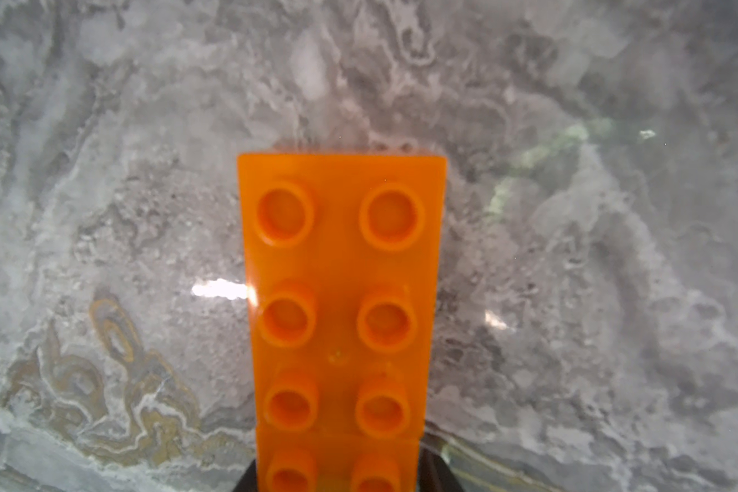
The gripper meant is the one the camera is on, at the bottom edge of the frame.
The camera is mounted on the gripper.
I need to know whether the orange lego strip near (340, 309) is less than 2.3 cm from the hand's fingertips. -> No.
